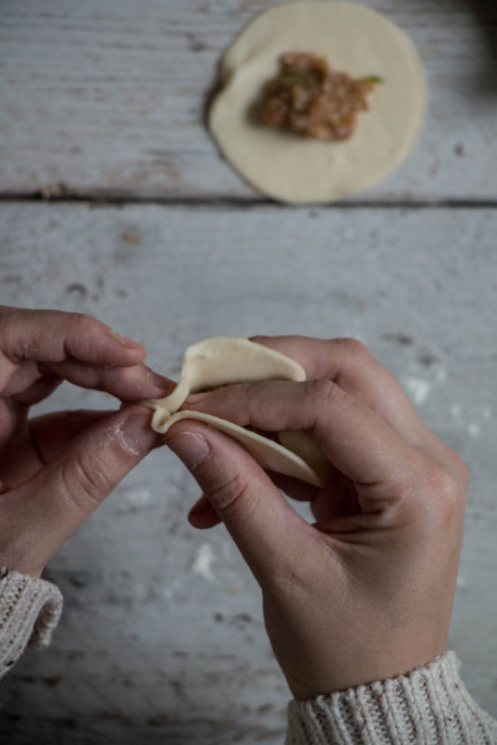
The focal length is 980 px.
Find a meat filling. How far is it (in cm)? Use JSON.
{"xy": [314, 99], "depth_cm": 45.2}
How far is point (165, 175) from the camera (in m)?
0.47
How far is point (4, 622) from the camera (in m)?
0.33
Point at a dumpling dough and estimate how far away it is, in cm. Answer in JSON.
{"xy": [241, 370], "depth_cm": 34.6}
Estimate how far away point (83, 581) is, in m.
0.47
